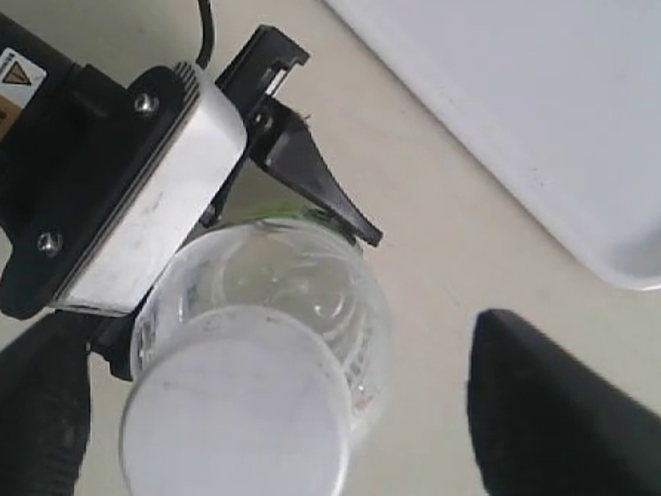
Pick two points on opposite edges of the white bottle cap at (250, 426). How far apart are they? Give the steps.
Physical span ≈ 3.8 cm
Endpoints: (122, 426), (350, 426)
Apparent span = 350 - 122 = 228 px
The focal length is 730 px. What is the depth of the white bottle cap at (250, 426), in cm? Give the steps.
Depth = focal length * physical span / apparent span = 730 * 3.8 / 228 = 12.2 cm
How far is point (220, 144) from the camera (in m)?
0.200
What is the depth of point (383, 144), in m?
0.353
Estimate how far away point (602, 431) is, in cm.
8.1
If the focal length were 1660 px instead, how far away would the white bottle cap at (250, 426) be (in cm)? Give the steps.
Depth = focal length * physical span / apparent span = 1660 * 3.8 / 228 = 27.7 cm
